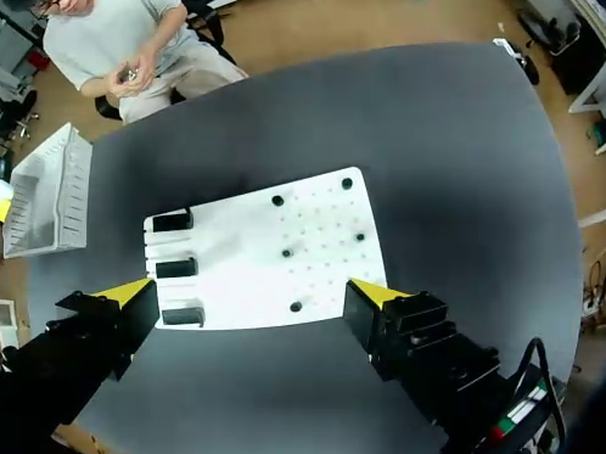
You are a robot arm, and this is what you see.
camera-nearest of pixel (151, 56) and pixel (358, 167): pixel (358, 167)
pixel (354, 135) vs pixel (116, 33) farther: pixel (116, 33)
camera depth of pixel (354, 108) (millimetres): 305
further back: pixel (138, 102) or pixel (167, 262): pixel (138, 102)
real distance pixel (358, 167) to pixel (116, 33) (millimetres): 815
